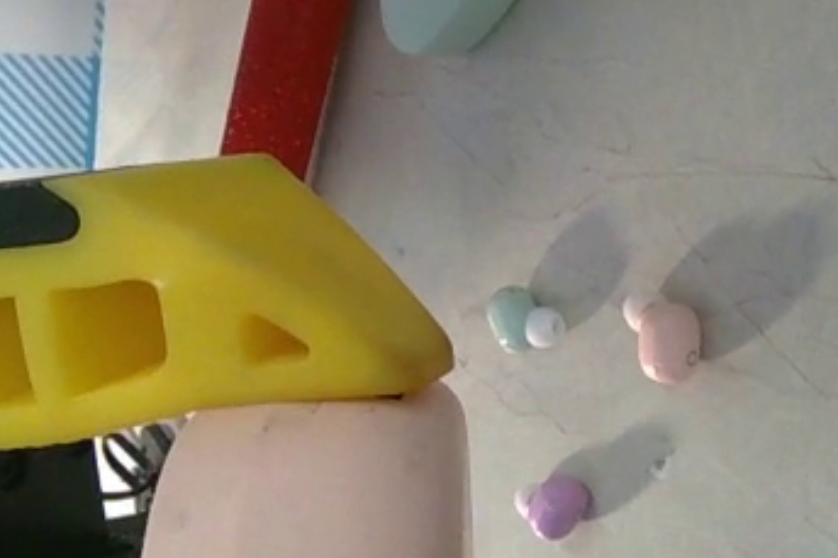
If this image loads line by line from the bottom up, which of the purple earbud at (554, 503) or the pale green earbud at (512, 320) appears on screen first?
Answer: the purple earbud
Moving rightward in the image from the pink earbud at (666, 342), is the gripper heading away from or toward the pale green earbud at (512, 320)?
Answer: away from
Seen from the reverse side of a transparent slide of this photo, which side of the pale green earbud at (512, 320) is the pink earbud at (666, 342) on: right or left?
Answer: left
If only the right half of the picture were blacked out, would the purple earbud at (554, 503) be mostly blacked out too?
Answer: yes
